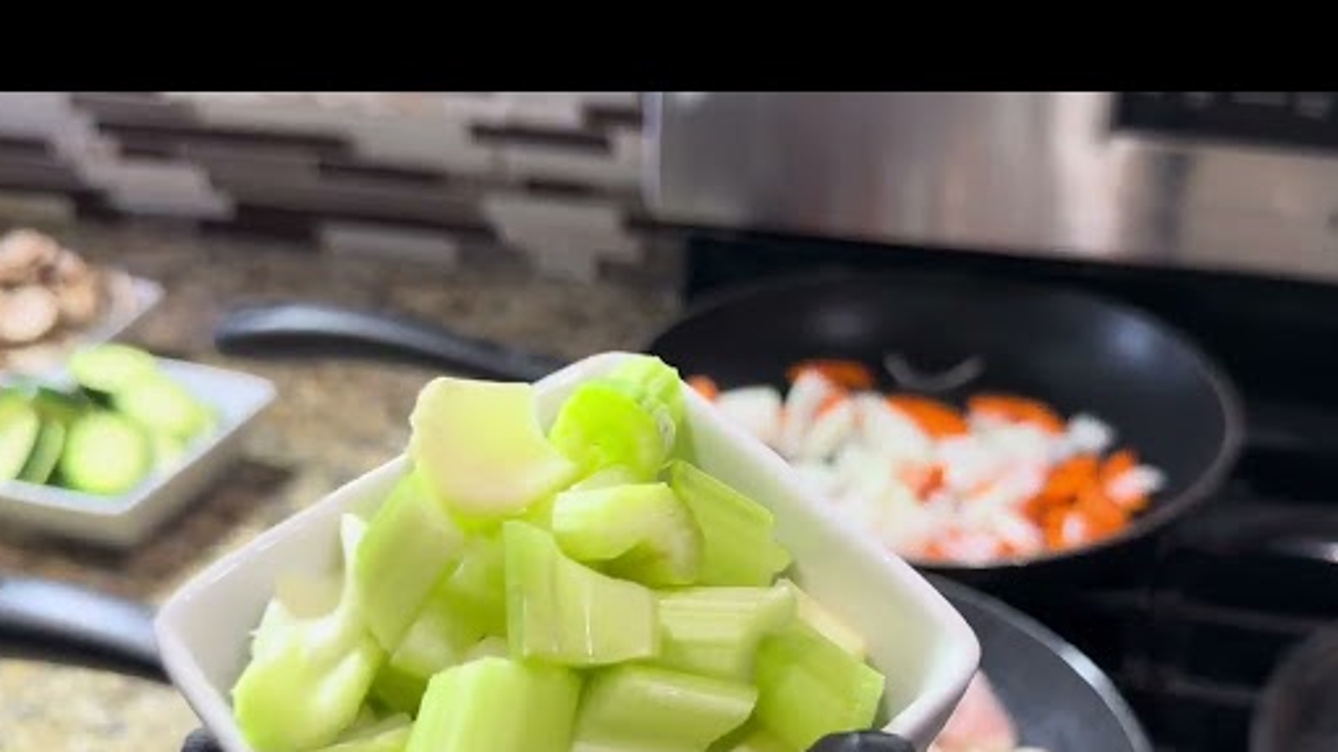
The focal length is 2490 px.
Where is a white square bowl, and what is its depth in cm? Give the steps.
Pixel: (731, 457)
Endpoints: (229, 748), (943, 598)
Apparent size = sqrt((943 - 229)^2 + (748 - 598)^2) = 730 px
Real size: about 11.9 cm
Distance = focal length * real size / apparent size = 2490 * 11.9 / 730 = 40.6 cm
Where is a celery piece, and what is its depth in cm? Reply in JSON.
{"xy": [307, 666], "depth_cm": 38.6}
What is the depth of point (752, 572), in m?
0.410
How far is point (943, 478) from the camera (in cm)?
63.7
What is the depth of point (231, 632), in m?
0.400
